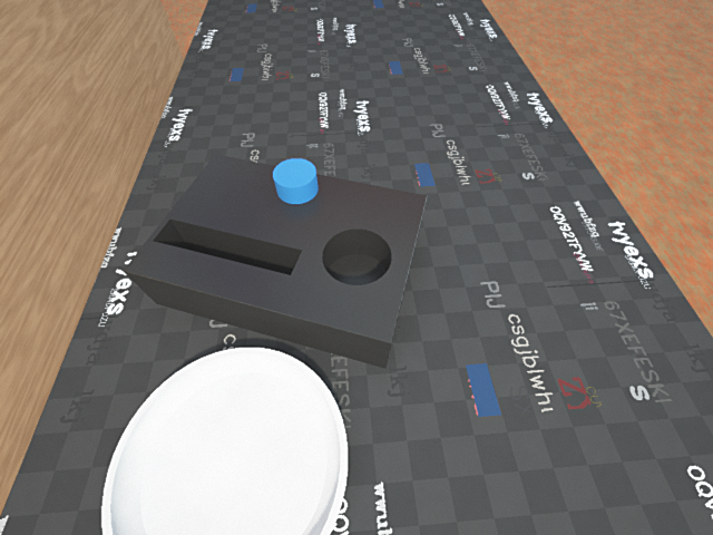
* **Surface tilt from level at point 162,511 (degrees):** 0
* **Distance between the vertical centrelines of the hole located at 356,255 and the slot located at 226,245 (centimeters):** 9.7
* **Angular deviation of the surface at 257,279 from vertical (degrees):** 90
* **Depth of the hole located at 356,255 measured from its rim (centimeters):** 3.3
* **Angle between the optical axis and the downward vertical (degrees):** 34
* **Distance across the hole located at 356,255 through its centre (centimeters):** 5.1
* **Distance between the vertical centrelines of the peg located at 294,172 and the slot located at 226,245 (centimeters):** 7.6
